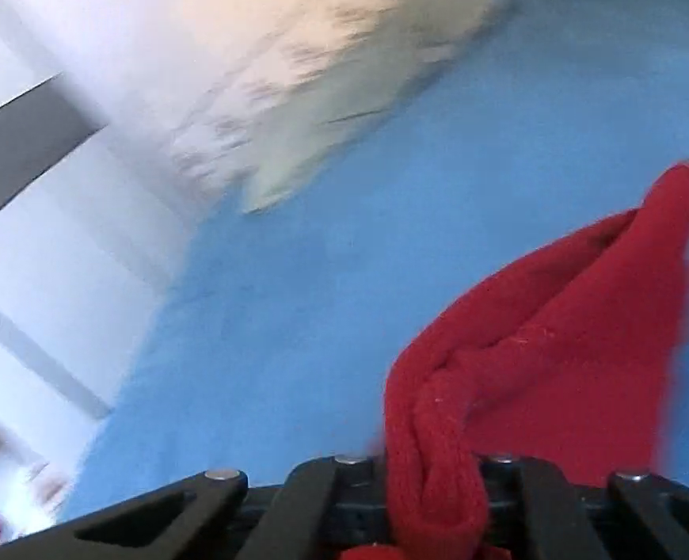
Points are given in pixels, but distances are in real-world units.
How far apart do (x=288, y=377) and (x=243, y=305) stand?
0.288 metres

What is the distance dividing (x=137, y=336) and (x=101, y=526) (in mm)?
1403

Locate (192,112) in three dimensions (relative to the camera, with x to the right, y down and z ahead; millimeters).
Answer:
(-447, -481, 1618)

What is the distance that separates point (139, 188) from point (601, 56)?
1478mm

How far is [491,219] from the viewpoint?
1.817 ft

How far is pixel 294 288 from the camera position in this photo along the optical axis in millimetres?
797

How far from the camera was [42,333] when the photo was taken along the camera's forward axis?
1159 mm

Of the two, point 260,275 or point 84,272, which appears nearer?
point 260,275

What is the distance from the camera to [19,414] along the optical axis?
999 millimetres

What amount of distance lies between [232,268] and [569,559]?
3.380ft

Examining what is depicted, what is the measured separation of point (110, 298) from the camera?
1388mm

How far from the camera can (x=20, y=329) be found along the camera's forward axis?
1120 mm

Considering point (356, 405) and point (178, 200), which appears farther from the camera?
point (178, 200)

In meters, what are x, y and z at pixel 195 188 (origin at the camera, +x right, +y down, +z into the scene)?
(-0.459, -0.277, 1.751)

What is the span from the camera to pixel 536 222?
1.625 feet

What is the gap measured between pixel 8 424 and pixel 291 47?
3.774 feet

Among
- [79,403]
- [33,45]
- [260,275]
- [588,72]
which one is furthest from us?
[33,45]

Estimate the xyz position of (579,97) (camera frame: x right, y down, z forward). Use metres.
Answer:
(0.254, -0.205, 0.594)

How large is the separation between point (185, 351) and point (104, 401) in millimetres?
393

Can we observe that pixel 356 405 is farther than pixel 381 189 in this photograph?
No

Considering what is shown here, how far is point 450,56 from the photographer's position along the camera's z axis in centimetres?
107.0

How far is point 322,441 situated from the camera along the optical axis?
1.636 feet

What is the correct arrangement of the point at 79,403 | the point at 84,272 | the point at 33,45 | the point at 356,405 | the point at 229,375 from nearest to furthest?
the point at 356,405 < the point at 229,375 < the point at 79,403 < the point at 84,272 < the point at 33,45
